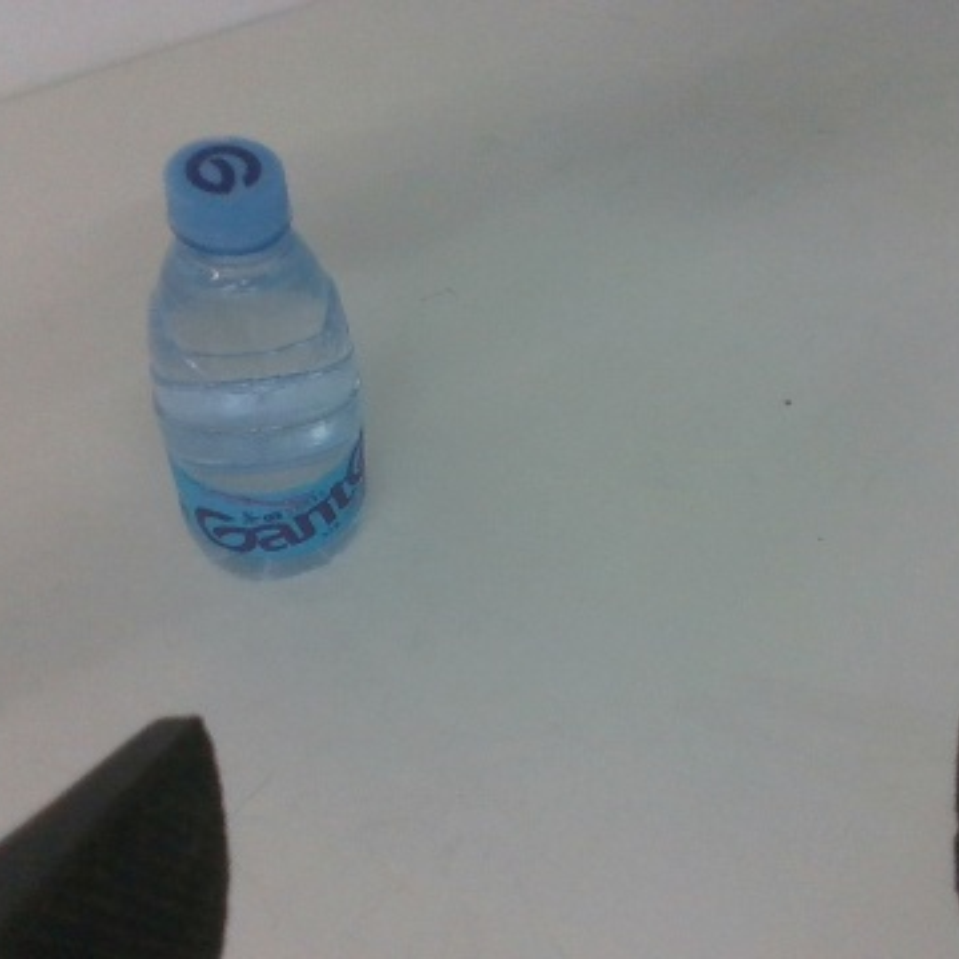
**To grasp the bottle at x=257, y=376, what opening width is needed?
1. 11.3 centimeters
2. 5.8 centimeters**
2.

